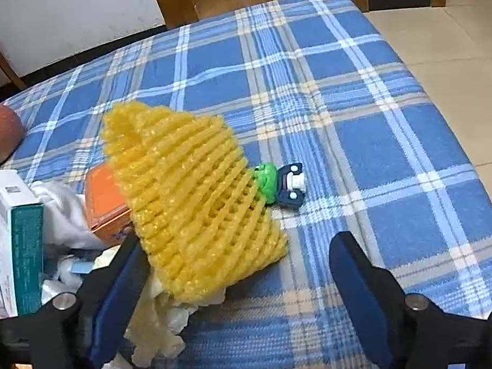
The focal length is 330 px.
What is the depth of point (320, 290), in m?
0.14
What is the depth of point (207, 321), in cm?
14.5
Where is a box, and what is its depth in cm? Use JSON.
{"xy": [15, 211], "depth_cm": 13.0}
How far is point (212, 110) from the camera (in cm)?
24.9
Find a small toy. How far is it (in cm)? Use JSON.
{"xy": [282, 187], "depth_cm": 17.2}
